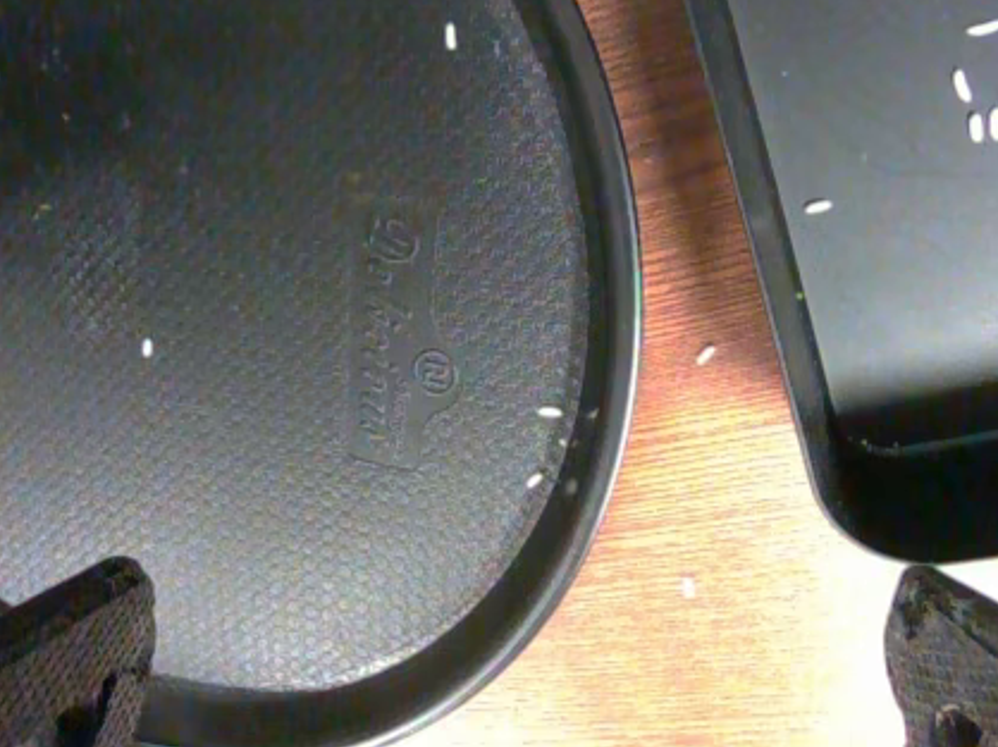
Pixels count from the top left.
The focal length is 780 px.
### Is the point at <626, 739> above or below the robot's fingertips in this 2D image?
Below

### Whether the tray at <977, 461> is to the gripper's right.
Yes

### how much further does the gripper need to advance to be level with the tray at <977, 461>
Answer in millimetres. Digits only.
94

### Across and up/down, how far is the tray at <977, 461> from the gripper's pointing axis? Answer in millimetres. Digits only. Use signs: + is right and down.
[118, 45]

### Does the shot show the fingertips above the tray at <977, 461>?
No

